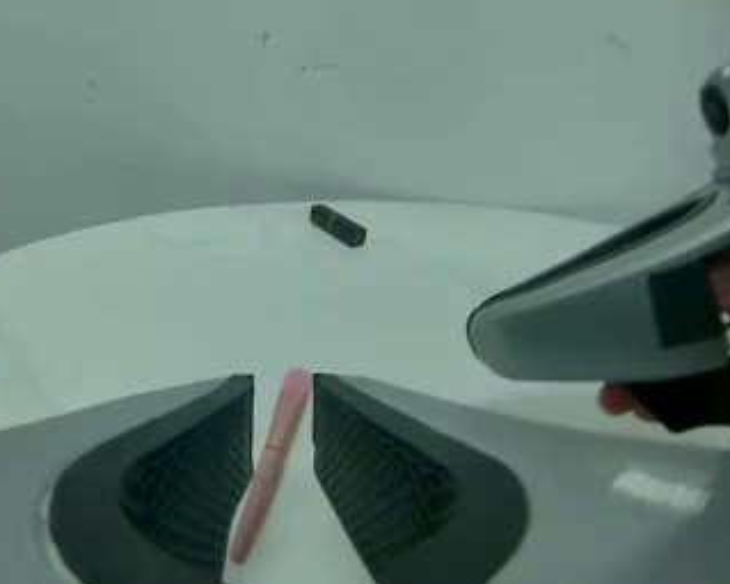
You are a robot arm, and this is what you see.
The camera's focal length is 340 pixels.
Is the point at x=257, y=305 nearer the camera than the point at x=529, y=346 is?
A. Yes
B. No
B
depth of the point at x=518, y=108
A. 129.2 cm
B. 47.5 cm
C. 78.3 cm
B
Depth estimate for the point at x=472, y=232, please.
A. 44.3 cm
B. 72.5 cm
A
Give the depth of the point at x=268, y=259 relative to the camera.
A. 30.2 cm
B. 61.9 cm
C. 14.8 cm
A
Work out how far the point at x=10, y=358 is from the camera's viewpoint.
A. 8.3 cm
B. 14.4 cm
B
Estimate, in the real 3D scene, the distance from the point at x=472, y=232 to the point at x=268, y=259.
A. 27.0 cm
B. 93.1 cm
C. 50.1 cm
D. 173.0 cm
A
dist the point at x=518, y=108 to the point at x=529, y=346?
A. 397.2 cm
B. 50.9 cm
C. 200.2 cm
D. 100.9 cm
B
Depth of the point at x=149, y=324 from the viewer?
A. 32.8 cm
B. 52.7 cm
C. 12.7 cm
D. 20.4 cm
D
